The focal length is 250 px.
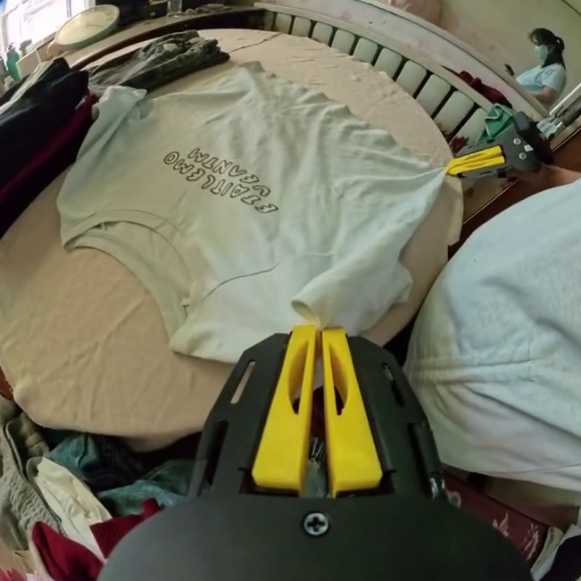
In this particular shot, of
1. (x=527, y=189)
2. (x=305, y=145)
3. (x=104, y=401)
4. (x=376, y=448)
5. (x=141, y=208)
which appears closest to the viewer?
(x=376, y=448)

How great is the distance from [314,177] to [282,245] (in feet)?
0.445

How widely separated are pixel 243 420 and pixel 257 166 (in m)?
0.366

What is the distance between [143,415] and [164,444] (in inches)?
1.94

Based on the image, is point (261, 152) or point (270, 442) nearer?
point (270, 442)

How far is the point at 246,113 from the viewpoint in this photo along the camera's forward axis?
40.9 cm

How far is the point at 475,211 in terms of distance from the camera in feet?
3.650

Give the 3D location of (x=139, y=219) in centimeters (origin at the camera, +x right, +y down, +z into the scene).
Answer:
(-20.1, -9.8, 30.1)

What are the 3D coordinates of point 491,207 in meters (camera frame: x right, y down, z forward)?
(1.040, -0.489, 1.039)

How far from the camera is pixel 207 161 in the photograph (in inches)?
13.87

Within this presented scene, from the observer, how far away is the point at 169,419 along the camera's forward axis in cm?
22.7

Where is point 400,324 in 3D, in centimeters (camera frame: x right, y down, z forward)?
(14.5, 4.2, 30.9)

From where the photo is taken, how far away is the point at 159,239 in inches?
11.63

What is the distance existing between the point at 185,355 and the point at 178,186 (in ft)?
0.759

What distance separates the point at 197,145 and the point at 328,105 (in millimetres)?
298

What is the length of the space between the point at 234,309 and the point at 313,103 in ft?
1.555

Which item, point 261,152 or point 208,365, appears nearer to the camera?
point 208,365

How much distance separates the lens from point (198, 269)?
0.289 metres

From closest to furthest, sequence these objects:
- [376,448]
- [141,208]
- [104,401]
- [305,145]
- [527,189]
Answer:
[376,448] < [104,401] < [141,208] < [305,145] < [527,189]

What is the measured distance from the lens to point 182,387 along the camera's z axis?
24.2 cm

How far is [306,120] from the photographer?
1.407 ft

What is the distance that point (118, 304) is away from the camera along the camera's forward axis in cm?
26.3
